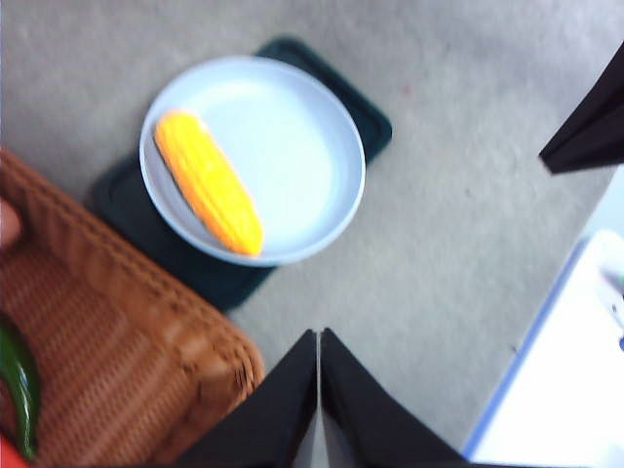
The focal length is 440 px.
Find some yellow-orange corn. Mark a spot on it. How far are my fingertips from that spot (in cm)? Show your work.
Where the fingertips would meet: pixel (322, 340), depth ≈ 12.3 cm
Yellow-orange corn: pixel (209, 180), depth ≈ 37.8 cm
Ahead = object depth − fingertip depth = 37.8 − 12.3 = 25.5 cm
Right of the fingertips ≈ -9.5 cm
Down from the fingertips ≈ -7.5 cm
Total distance = √(ahead² + right² + down²) = √(25.5² + (-9.5)² + (-7.5)²) = 28.2 cm
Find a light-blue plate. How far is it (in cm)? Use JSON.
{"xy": [292, 127], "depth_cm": 45.6}
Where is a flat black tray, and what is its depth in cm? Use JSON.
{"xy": [127, 201], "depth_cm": 39.2}
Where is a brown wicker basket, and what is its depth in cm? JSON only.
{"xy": [106, 323], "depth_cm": 35.1}
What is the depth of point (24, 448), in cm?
30.0
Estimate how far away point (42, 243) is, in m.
0.354
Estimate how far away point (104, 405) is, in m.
0.333
